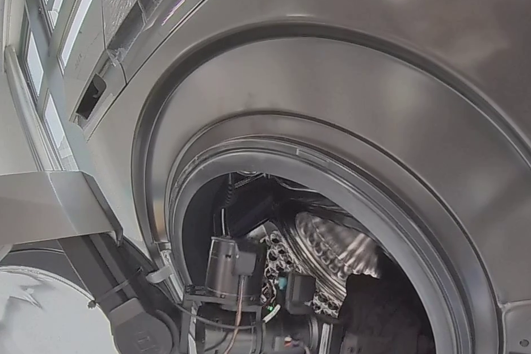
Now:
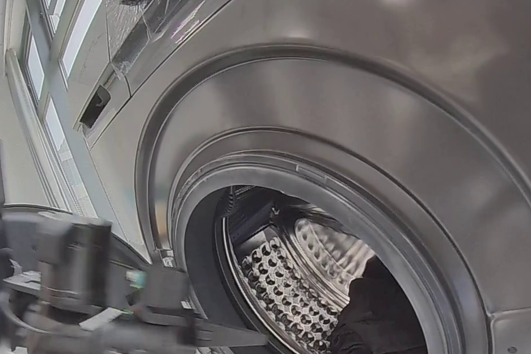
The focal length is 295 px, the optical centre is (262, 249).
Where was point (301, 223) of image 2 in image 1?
[302, 217]
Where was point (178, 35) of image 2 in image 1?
[173, 17]
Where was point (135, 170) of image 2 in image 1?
[132, 161]
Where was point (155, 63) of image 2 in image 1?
[151, 48]
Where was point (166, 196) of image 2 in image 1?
[164, 188]
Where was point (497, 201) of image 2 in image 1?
[509, 182]
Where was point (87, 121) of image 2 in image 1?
[83, 112]
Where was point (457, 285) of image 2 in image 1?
[466, 274]
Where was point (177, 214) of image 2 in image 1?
[175, 204]
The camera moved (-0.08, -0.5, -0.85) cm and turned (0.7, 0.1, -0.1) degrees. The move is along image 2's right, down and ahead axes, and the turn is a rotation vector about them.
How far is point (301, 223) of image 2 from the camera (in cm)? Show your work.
In image 1: (302, 217)
Lens distortion: small
Without the rotation = (302, 217) rotated by (-0.7, -0.1, 0.1) degrees = (301, 221)
Disparity in y = 221 - 223 = -2 px, too small to triangulate
Estimated depth ~ 59.7 cm
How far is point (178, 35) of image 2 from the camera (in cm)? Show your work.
In image 1: (173, 17)
Lens distortion: too large to triangulate
Estimated depth ~ 17.6 cm
